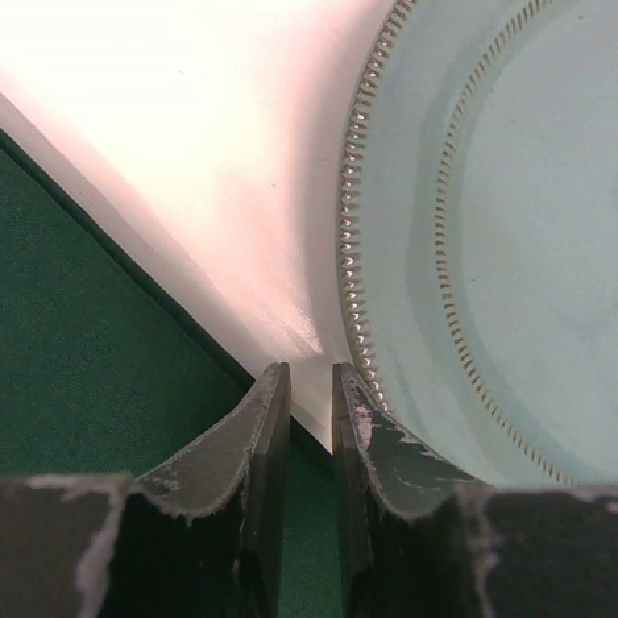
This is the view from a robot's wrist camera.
Prompt: On which side should I place a label so it stays clear of the plate at pixel (605, 179), left or right?
Response: left

Prompt: If the robot turns its camera a little to the right, does the plate at pixel (605, 179) move toward the middle of the view?
Response: yes

